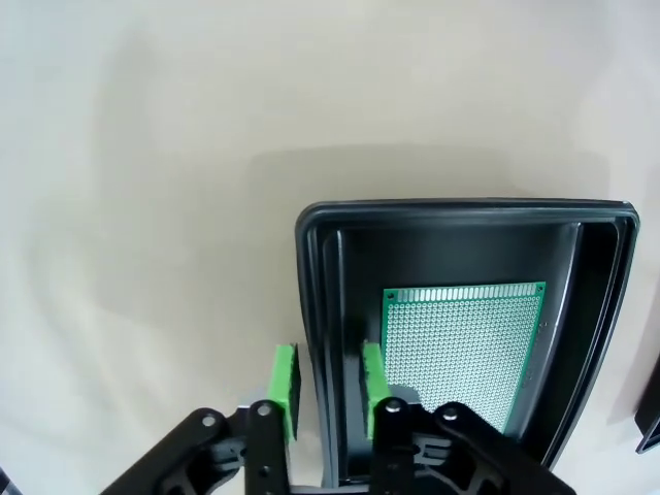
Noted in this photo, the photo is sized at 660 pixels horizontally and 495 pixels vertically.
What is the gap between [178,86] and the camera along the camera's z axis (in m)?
0.129

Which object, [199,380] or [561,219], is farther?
[199,380]

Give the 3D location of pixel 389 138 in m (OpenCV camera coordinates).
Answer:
(0.023, -0.044, 0.138)

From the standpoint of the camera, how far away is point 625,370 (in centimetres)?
18.4

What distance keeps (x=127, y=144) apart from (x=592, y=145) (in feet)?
0.680

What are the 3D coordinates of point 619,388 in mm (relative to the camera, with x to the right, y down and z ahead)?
(201, 95, 190)

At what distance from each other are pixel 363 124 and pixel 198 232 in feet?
0.264

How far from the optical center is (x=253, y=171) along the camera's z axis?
14.2 cm

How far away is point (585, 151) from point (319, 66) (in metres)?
0.124

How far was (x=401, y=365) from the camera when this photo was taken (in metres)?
0.172

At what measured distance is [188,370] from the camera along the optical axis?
174 mm

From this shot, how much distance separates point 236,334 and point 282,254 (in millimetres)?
46

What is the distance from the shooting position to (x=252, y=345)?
0.168 metres

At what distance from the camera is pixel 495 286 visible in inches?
6.22

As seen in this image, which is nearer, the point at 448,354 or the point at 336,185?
the point at 336,185

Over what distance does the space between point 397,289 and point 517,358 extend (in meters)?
0.081

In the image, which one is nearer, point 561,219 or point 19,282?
point 561,219

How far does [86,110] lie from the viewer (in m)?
0.130

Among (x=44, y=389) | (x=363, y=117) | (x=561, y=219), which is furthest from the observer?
(x=44, y=389)

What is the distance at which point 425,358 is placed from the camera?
0.171 meters

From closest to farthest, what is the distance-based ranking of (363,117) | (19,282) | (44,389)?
(363,117)
(19,282)
(44,389)

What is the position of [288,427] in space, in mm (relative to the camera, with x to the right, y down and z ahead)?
(-13, 54, 106)

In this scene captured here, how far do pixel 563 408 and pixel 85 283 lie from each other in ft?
0.842
